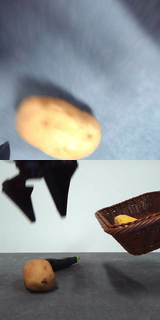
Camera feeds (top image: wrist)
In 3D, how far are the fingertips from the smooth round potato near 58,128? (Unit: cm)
9.2 cm.
